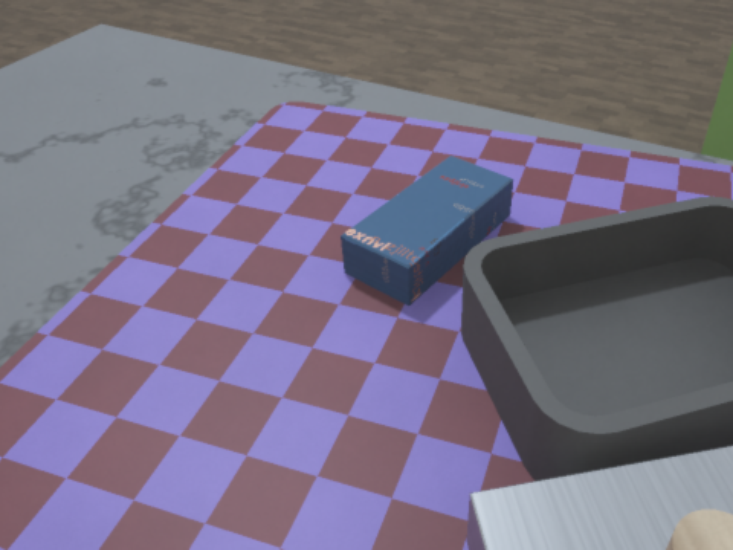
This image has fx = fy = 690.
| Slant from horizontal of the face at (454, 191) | 0° |
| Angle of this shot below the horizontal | 40° |
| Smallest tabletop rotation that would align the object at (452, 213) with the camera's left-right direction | 50° |
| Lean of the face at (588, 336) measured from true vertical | 90° |
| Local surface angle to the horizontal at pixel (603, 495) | 0° |
